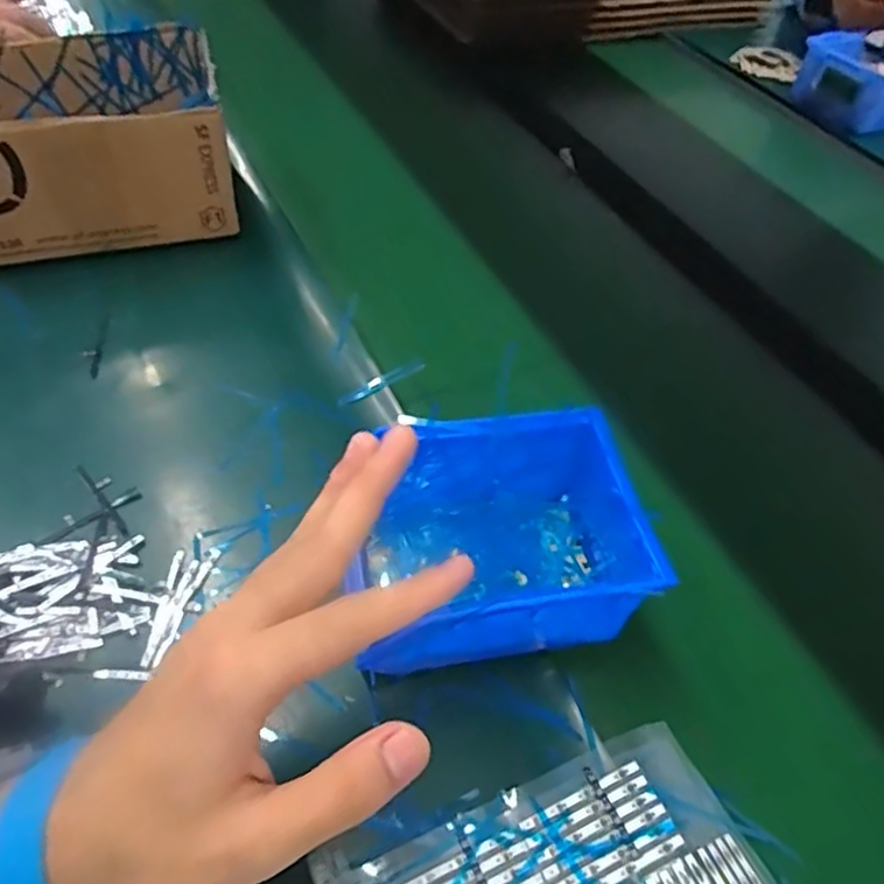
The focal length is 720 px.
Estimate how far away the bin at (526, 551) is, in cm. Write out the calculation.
Edges: (344, 581), (676, 578)
Physical size ≈ 16.6 cm
Apparent size = √((676 − 344)² + (581 − 578)²) = 332 px
Depth = focal length × physical size / apparent size = 720 × 16.6 / 332 = 36.0 cm
